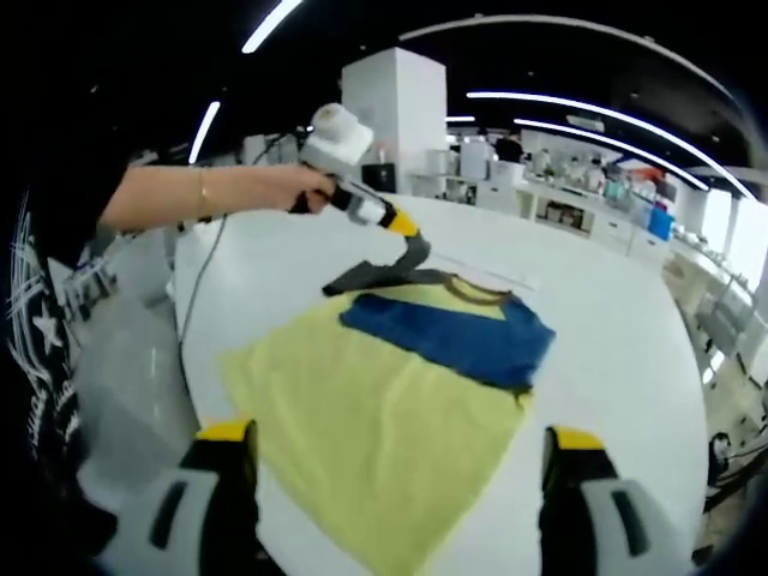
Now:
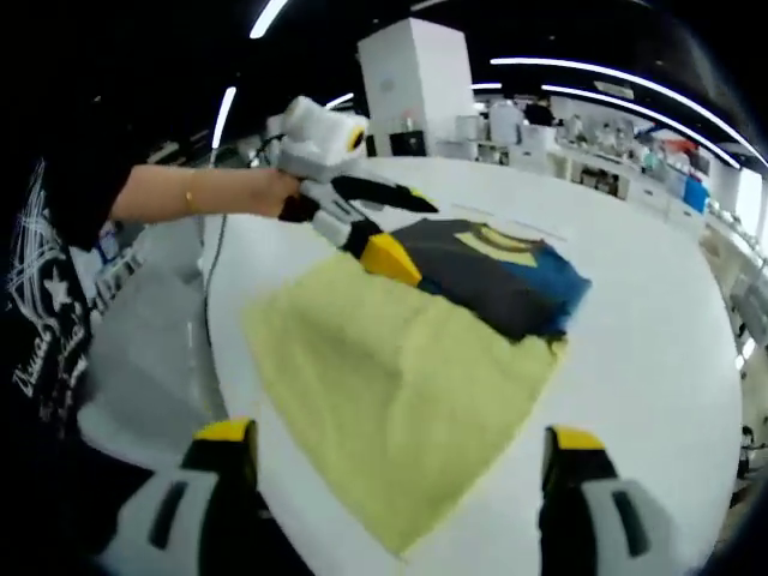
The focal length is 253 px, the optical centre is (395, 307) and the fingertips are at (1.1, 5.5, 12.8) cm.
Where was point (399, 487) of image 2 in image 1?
[388, 528]
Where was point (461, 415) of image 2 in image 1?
[440, 466]
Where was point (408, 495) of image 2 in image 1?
[397, 534]
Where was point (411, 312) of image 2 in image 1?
[388, 368]
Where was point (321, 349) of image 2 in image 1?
[302, 403]
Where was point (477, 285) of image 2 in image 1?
[449, 340]
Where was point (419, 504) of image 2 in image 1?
[408, 542]
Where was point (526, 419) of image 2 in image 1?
[497, 469]
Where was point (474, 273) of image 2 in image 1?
[446, 327]
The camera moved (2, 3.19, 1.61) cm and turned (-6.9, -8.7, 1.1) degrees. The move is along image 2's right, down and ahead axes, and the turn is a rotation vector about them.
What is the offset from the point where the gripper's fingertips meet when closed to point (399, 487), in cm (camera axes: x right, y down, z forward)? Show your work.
Same point in image 1: (388, 528)
Lens distortion: significant, but it mostly cancels in the depth
Without the rotation = (388, 528) rotated by (6.9, 8.7, -1.1) degrees = (429, 480)
Shift in x = 429 − 399 = 30 px
Pixels from centre = 429 − 395 = 34 px
Depth = (focal length × move right − pixels from centre × move ahead) / shift = (253 × 2 − 34 × 1.61) / 30 = (506 − 54.74) / 30 = 451.26 / 30 = 15.0 cm
Right of the camera ≈ 0.3 cm
Down from the camera ≈ 13.1 cm
Offset = (right, down, depth) − fingertips = (0.3, 13.1, 15.0) − (1.1, 5.5, 12.8) = (-0.8, 7.6, 2.2) cm
Would the fingertips close on that exact spot? no
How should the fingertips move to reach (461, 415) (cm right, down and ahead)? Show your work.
Same point in image 1: (440, 466)
Lens distortion: too large to triangulate
Estimated depth ≈ 19.2 cm
Right of the camera ≈ 5.5 cm
Down from the camera ≈ 9.0 cm
Offset = (right, down, depth) − fingertips = (5.5, 9.0, 19.2) − (1.1, 5.5, 12.8) = (4.4, 3.5, 6.4) cm
Would the fingertips close on that exact spot? no
